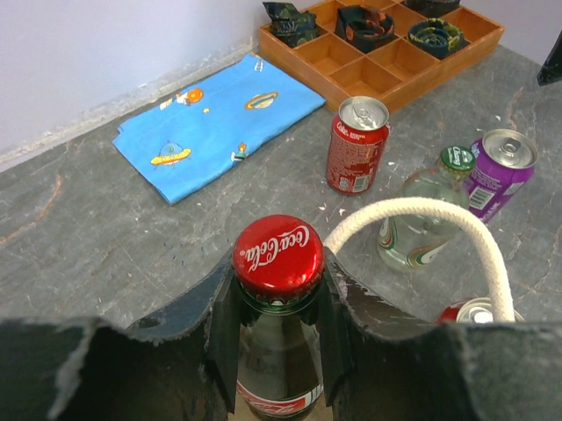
Query: What's the depth to the red crown cap at [278, 256]? Give it in centimeters. Just the number.
Result: 10.0
Query: What's the depth to the spot at [46, 70]? Give it in centimeters. Just the number.
Result: 44.4
Query: What's the depth to the spot at [21, 285]? Give it in centimeters. Just the number.
Result: 38.5
Query: What's the depth to the spot at [417, 89]? Give it in centimeters. Just the number.
Result: 53.9
Query: What's the depth to the spot at [390, 168]? Give it in centimeters. Just the number.
Result: 47.7
Query: What's the depth to the spot at [180, 186]? Give it in centimeters. Just the number.
Result: 44.6
Query: How far into the scene is the spot at [495, 16], counting from the camera? Give it in centimeters. Just the number.
Result: 65.3
